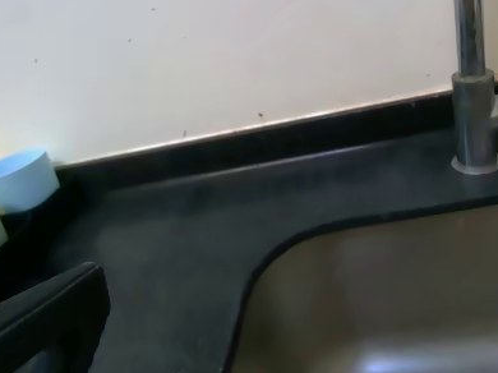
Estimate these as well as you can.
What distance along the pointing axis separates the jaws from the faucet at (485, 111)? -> 296 mm.
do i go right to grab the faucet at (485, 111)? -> Yes.
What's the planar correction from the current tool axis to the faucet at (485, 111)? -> Right: 160 mm and down: 78 mm.
